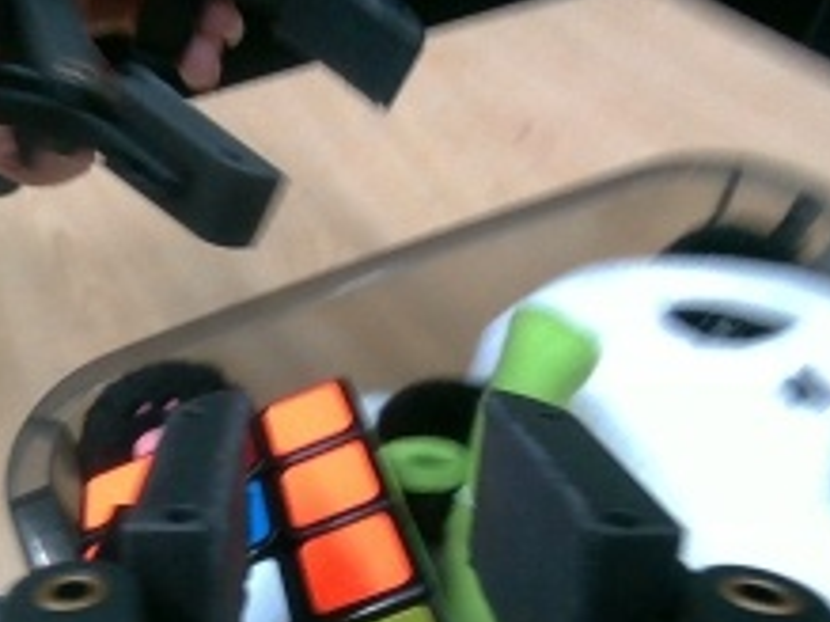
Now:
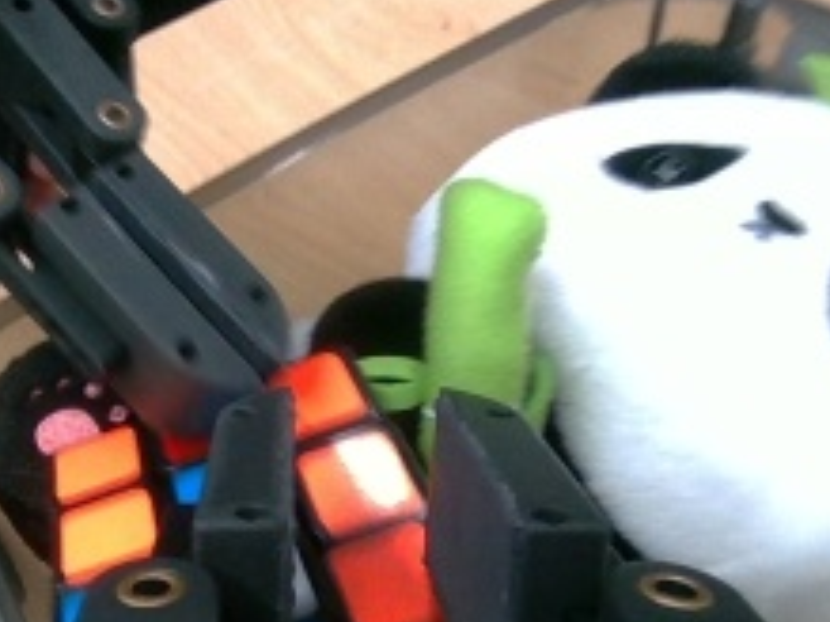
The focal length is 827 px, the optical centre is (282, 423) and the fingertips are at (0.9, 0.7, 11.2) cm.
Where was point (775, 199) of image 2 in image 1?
[815, 365]
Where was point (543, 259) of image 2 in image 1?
[591, 385]
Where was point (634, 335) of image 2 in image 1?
[670, 460]
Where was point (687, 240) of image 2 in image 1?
[728, 391]
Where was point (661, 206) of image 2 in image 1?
[709, 357]
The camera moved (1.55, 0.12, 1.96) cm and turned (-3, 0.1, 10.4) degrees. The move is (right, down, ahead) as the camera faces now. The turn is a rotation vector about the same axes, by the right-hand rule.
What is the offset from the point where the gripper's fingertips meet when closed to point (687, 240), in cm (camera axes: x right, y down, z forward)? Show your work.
Match in image 1: (728, 391)
Lens distortion: small
With the camera's turn undone = (728, 391) rotated by (3, -0.1, -10.4) degrees = (712, 267)
Disparity in y = 267 - 240 = 27 px
Pixels from centre = 267 - 423 = -156 px
Depth = (focal length · move down - pixels from centre · move ahead) / disparity = (827 · 0.12 - (-156) · 1.96) / 27 = (99.24 - (-305.76)) / 27 = 405 / 27 = 15.0 cm
Right of the camera = (x - centre x) · depth / focal length = (687 - 282) · 15.0 / 827 = 7.3 cm
Down from the camera = (y - centre y) · depth / focal length = (240 - 423) · 15.0 / 827 = -3.3 cm
Offset = (right, down, depth) - fingertips = (7.3, -3.3, 15.0) - (0.9, 0.7, 11.2) = (6.4, -4.0, 3.8) cm
Would closing now pinch that exact spot? no
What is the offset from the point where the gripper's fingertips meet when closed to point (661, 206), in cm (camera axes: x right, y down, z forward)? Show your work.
Match in image 1: (709, 357)
Lens distortion: small
With the camera's turn undone = (709, 357) rotated by (3, -0.1, -10.4) degrees = (688, 237)
Disparity in y = 237 - 206 = 31 px
Pixels from centre = 237 - 423 = -186 px
Depth = (focal length · move down - pixels from centre · move ahead) / disparity = (827 · 0.12 - (-186) · 1.96) / 31 = (99.24 - (-364.56)) / 31 = 463.8 / 31 = 15.0 cm
Right of the camera = (x - centre x) · depth / focal length = (661 - 282) · 15.0 / 827 = 6.9 cm
Down from the camera = (y - centre y) · depth / focal length = (206 - 423) · 15.0 / 827 = -3.9 cm
Offset = (right, down, depth) - fingertips = (6.9, -3.9, 15.0) - (0.9, 0.7, 11.2) = (6.0, -4.6, 3.8) cm
Would closing now pinch that exact spot? no
